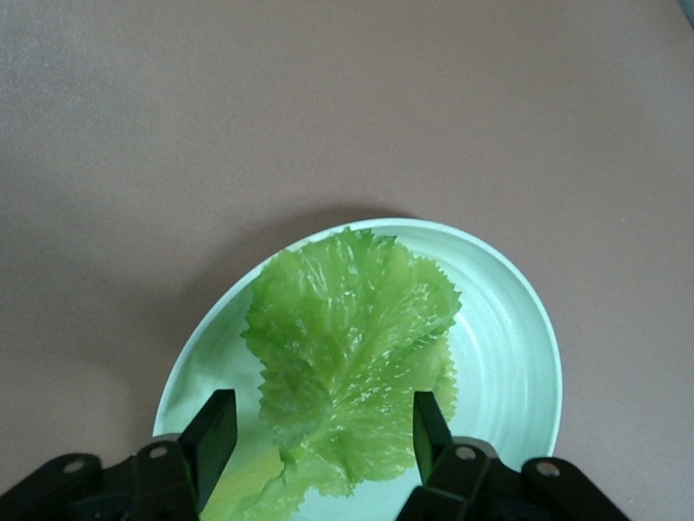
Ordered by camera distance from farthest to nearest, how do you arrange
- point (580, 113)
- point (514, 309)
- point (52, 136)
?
point (580, 113)
point (514, 309)
point (52, 136)

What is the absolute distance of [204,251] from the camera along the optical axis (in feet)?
0.59

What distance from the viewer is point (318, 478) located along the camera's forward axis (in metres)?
0.18

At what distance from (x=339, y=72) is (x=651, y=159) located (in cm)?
20.2

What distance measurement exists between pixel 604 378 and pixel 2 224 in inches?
12.83

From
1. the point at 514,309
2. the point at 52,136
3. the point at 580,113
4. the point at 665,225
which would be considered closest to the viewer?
the point at 52,136

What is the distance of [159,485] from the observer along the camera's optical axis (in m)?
0.10

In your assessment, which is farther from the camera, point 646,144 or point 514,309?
point 646,144

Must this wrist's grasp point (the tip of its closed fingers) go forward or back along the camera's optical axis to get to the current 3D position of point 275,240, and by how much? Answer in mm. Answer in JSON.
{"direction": "forward", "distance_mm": 26}

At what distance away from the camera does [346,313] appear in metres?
0.17

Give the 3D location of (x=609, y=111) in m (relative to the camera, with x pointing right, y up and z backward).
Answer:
(0.150, 0.089, -0.241)

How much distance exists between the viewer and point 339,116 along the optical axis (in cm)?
19.2

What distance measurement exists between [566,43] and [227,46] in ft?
0.59

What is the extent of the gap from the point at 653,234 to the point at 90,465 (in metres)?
0.31

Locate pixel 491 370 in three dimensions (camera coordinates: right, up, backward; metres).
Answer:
(0.075, -0.056, -0.223)

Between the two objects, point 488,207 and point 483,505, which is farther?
point 488,207

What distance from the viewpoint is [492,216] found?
225mm

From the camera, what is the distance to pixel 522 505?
0.10 meters

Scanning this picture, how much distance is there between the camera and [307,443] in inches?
6.85

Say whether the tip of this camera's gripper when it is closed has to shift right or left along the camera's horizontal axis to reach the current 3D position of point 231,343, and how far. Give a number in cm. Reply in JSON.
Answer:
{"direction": "left", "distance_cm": 3.9}

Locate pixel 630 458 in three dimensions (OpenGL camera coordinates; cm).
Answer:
(19.2, -13.2, -28.5)

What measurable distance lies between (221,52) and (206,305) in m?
0.11

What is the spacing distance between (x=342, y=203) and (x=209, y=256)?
0.211ft

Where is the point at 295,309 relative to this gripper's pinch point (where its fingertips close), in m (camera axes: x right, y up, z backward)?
(-0.011, 0.045, 0.000)

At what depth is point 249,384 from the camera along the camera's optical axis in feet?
0.59

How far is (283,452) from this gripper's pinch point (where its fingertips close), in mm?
22
